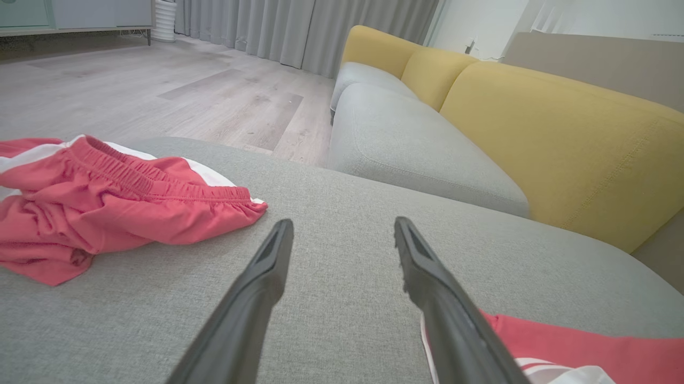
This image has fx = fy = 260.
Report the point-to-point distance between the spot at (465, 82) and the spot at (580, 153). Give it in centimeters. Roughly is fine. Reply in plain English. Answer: Estimated: 89 cm.
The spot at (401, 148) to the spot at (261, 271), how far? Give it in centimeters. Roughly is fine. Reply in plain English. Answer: That's roughly 69 cm.
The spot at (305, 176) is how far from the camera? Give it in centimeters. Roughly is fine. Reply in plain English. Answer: Looks like 41 cm.
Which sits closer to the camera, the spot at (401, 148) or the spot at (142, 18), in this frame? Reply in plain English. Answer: The spot at (401, 148), I think.
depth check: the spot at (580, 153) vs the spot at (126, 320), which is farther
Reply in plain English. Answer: The spot at (580, 153) is the more distant one.
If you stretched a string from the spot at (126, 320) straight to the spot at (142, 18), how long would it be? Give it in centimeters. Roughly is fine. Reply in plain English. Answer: My estimate is 305 cm.
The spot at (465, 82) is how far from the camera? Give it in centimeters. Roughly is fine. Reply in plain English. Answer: Roughly 140 cm.
